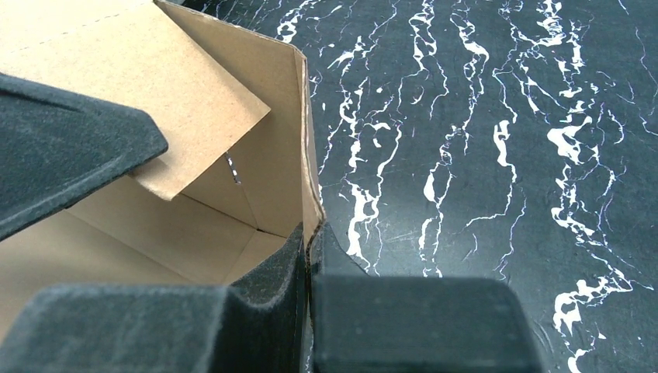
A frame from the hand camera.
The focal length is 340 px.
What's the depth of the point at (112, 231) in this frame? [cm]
26.9 centimetres

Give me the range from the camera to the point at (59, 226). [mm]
269 millimetres

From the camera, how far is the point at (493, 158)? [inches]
11.4 inches

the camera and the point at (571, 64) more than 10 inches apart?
yes

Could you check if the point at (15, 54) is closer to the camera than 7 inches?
yes

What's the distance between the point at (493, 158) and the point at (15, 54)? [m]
0.302 metres

